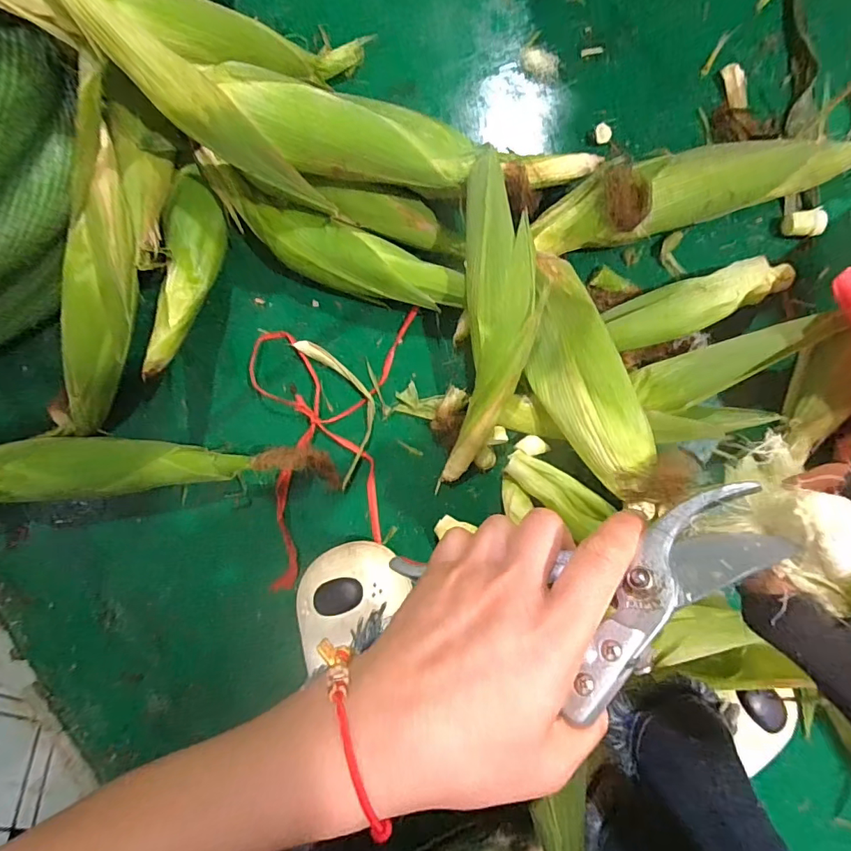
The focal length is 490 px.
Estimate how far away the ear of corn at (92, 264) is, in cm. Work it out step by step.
Opposite edges: (99, 58), (79, 434)
True span ≈ 36.9 cm
Apparent span = √((99 - 79)² + (434 - 58)²) = 377 px
Distance = focal length · true span / apparent span = 490 · 36.9 / 377 = 48.0 cm
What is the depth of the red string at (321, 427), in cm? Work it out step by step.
Opposite edges: (266, 331), (293, 587)
True span ≈ 27.4 cm
Apparent span = √((293 - 266)² + (587 - 331)²) = 257 px
Distance = focal length · true span / apparent span = 490 · 27.4 / 257 = 52.2 cm
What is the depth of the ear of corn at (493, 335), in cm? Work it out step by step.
Opposite edges: (487, 148), (456, 481)
True span ≈ 31.2 cm
Apparent span = √((487 - 456)² + (481 - 148)²) = 334 px
Distance = focal length · true span / apparent span = 490 · 31.2 / 334 = 45.8 cm
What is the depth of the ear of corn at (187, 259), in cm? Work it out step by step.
Opposite edges: (191, 166), (162, 372)
True span ≈ 20.6 cm
Apparent span = √((191 - 162)² + (372 - 166)²) = 208 px
Distance = focal length · true span / apparent span = 490 · 20.6 / 208 = 48.5 cm
